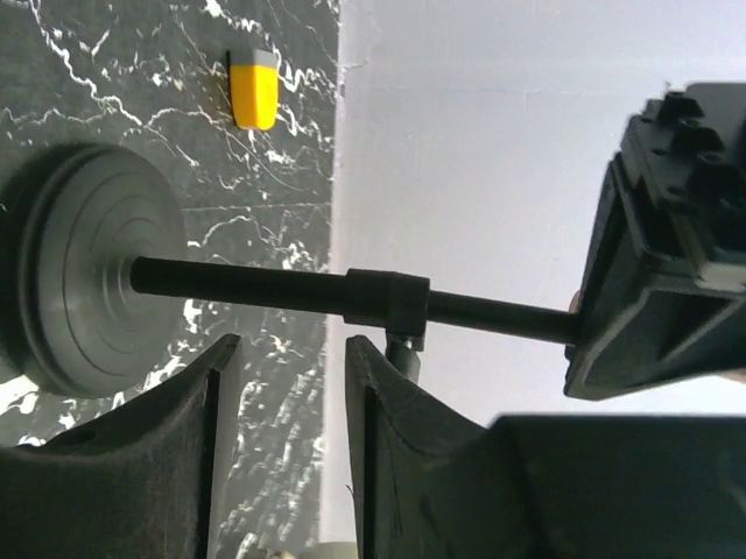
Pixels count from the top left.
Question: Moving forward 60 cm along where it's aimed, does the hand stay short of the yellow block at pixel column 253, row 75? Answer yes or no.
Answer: No.

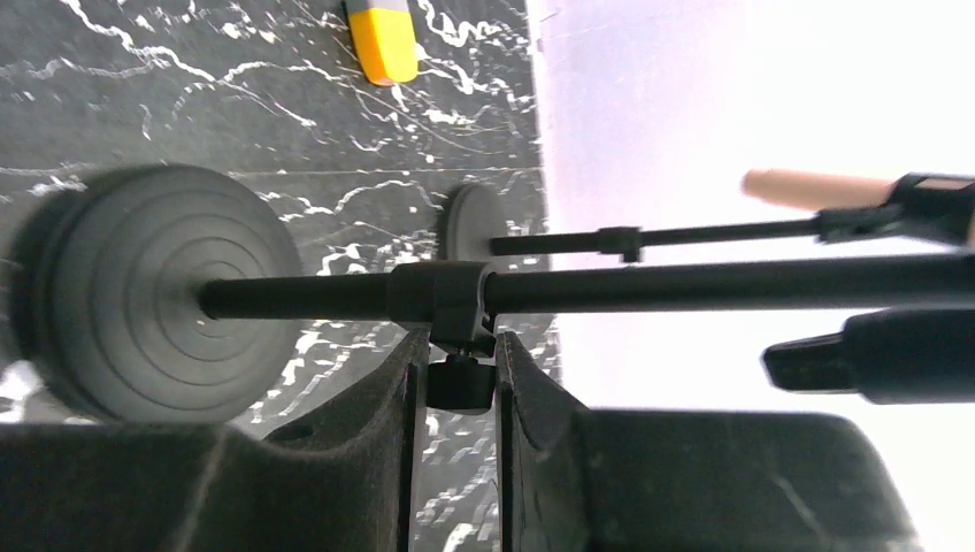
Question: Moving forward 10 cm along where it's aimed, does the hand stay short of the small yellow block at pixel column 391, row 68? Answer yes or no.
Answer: Yes.

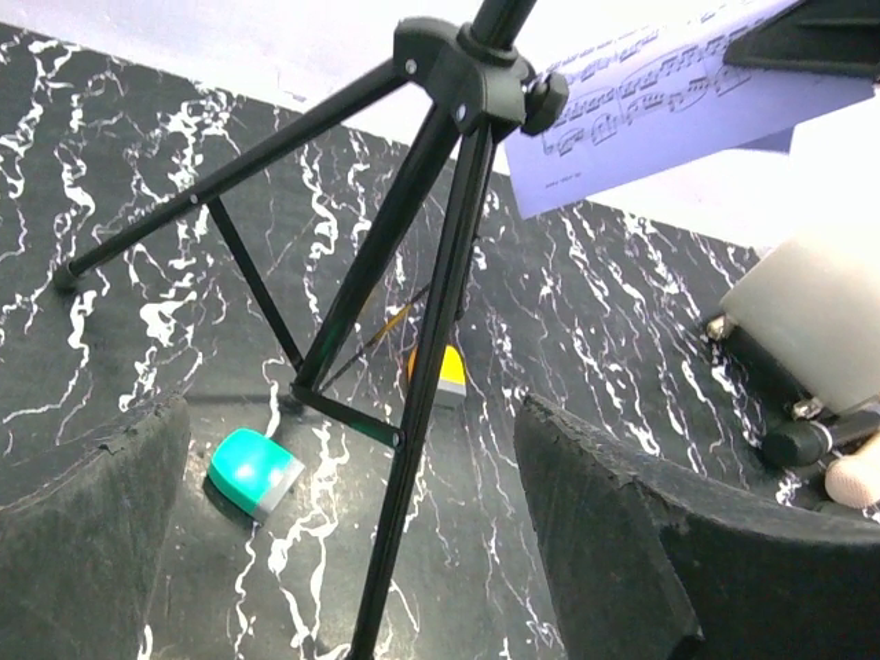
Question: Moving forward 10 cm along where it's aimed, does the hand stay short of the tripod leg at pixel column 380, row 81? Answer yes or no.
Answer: Yes.

